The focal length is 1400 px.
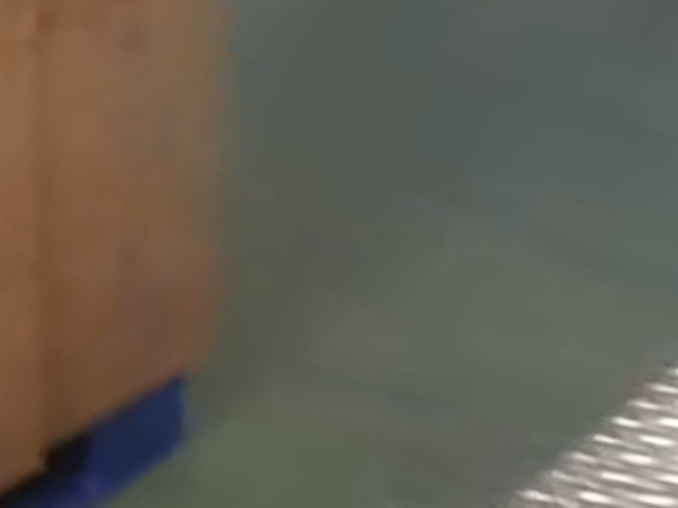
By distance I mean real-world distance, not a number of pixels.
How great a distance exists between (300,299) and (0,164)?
683 mm

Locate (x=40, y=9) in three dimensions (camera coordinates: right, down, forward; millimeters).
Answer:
(-332, -275, 1542)

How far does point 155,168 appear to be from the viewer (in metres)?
1.80

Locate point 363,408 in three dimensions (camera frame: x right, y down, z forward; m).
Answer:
(0.034, 0.238, 2.225)

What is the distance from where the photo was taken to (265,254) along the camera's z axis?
204.7cm

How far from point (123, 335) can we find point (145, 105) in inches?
12.58

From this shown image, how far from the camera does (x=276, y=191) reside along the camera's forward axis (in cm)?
202.7

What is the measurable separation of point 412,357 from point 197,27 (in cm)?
72.8

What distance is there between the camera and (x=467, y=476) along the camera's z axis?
2337 millimetres

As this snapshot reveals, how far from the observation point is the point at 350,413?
2216 mm

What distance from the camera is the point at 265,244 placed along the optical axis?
2.05 metres

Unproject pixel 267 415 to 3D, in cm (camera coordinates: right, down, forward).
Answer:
(-10.7, 24.1, 212.2)

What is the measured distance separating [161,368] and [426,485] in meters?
0.54

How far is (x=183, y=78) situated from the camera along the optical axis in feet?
5.89

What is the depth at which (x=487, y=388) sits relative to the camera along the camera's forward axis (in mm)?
2367

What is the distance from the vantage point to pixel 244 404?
2.10m
